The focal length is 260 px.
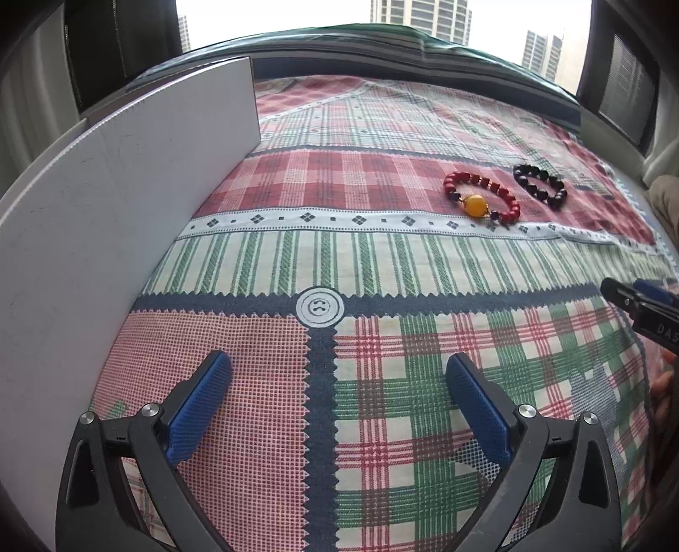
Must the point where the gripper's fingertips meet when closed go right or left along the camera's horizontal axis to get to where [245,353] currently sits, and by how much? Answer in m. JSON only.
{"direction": "left", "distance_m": 0.042}

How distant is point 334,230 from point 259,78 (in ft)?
1.571

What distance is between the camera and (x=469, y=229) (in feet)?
0.536

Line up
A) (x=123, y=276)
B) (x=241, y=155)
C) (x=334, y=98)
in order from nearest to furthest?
(x=123, y=276) < (x=241, y=155) < (x=334, y=98)

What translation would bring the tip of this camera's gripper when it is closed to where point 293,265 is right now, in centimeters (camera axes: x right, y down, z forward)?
(-2.4, -4.3, 1.2)

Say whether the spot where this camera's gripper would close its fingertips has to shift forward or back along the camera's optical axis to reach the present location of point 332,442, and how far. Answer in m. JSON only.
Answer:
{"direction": "back", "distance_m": 0.039}

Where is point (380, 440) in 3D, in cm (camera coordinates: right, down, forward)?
(1.8, 6.5, 9.2)

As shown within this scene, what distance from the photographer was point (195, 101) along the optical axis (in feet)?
0.430

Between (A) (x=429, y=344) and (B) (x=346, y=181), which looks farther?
(B) (x=346, y=181)

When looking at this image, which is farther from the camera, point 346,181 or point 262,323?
point 346,181

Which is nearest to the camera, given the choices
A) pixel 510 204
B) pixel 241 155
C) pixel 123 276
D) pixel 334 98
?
pixel 123 276

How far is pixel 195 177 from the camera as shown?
16.2 centimetres

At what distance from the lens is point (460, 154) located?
232mm

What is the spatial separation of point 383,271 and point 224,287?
8.7cm

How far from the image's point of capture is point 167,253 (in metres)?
0.150

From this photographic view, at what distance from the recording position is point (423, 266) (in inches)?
5.67

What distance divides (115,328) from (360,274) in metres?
0.147

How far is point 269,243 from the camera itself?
0.151 m

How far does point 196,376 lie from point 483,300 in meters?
0.145

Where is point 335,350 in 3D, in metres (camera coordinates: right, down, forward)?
(-0.001, 0.031, 0.115)

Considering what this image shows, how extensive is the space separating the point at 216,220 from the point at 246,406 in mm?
124

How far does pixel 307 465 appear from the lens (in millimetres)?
85

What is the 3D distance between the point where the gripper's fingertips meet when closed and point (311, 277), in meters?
0.040

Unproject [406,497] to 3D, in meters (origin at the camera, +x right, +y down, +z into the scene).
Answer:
(0.028, 0.086, 0.076)

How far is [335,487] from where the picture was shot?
0.261 ft

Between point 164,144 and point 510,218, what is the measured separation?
248 millimetres

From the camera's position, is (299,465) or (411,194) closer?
(299,465)
